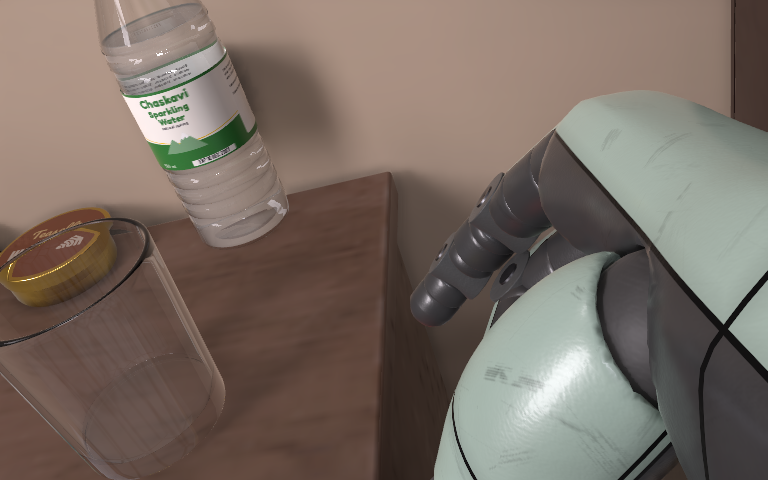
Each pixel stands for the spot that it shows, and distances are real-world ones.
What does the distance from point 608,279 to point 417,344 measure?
41.9 centimetres

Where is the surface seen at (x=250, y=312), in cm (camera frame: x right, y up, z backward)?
(-7.4, -4.0, -38.7)

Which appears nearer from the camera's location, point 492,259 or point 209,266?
point 492,259

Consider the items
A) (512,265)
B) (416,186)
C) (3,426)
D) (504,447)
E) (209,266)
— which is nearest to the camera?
(504,447)

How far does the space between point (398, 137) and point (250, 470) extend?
0.822 feet

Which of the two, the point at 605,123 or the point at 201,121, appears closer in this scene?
the point at 605,123

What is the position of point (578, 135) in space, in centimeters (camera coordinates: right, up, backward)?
(3.4, 1.8, -12.2)

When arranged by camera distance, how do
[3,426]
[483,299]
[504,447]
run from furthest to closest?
[483,299], [3,426], [504,447]

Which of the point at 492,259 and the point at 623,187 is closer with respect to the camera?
the point at 623,187

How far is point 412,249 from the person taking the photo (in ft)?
1.72

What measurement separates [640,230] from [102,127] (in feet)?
1.48

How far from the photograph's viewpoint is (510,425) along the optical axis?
0.09 meters

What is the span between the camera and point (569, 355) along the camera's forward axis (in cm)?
8.7

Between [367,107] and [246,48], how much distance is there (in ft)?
0.28

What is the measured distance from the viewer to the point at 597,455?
0.286 ft

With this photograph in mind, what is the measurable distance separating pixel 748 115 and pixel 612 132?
33.3cm

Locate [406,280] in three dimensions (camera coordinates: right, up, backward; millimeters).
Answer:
(17, -30, -515)

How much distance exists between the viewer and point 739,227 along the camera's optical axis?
0.07 metres

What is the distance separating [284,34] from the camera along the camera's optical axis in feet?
1.42

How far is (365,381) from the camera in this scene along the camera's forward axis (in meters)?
0.32

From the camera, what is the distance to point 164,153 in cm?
40.7

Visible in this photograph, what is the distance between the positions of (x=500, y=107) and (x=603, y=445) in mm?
390

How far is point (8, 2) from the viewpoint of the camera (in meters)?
0.42
